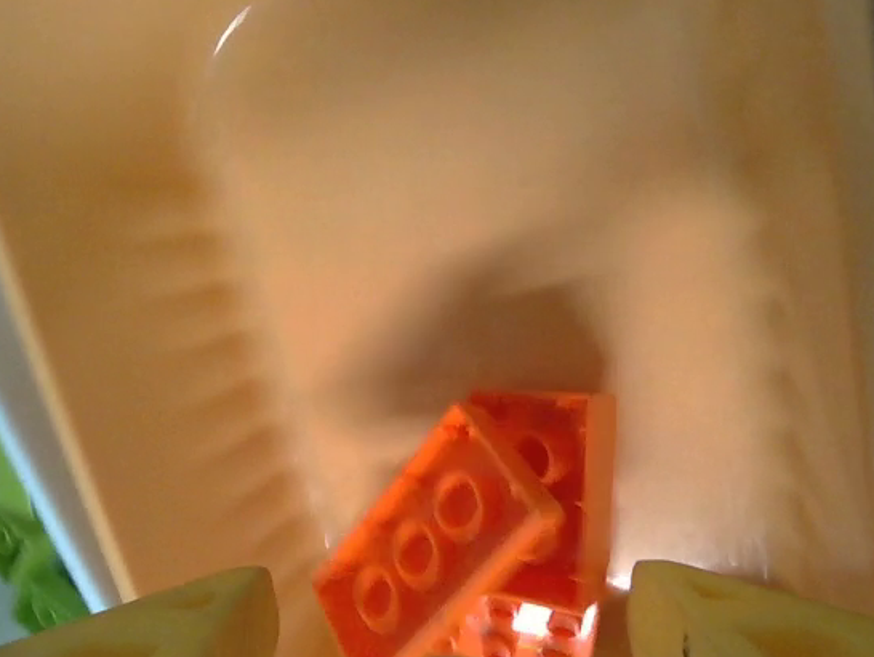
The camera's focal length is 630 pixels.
**Question:** Suppose the lens faces south horizontally: is the orange tub at pixel (x=74, y=290) more to the west or east of the image centre?
**Answer:** East.

**Question:** If this photo were rotated 180 degrees, would the orange tub at pixel (x=74, y=290) end up left of centre?
**Answer:** No.

